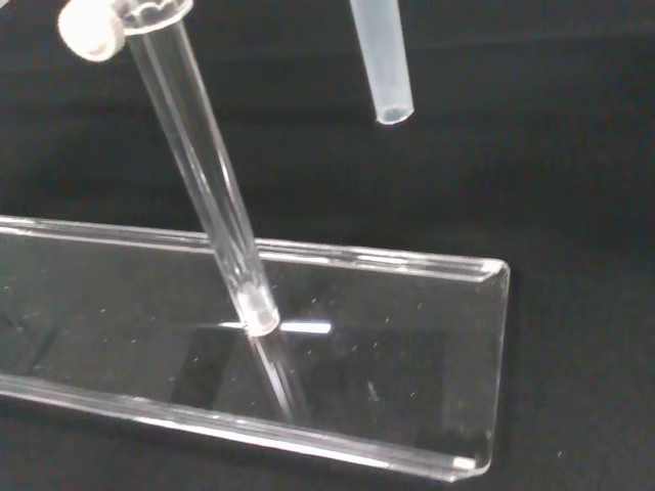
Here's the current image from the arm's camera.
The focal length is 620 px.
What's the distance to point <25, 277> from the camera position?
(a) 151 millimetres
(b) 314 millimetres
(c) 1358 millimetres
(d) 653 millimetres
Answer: b
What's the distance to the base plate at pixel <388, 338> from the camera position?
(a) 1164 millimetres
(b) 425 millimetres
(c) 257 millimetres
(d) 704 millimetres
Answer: c
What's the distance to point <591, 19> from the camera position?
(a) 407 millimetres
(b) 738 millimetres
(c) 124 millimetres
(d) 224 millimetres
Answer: a
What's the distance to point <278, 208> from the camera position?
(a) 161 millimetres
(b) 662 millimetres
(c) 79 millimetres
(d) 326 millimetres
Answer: d
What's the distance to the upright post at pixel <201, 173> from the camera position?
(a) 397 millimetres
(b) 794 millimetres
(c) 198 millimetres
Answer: c
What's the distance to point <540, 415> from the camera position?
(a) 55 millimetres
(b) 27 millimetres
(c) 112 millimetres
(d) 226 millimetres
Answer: d
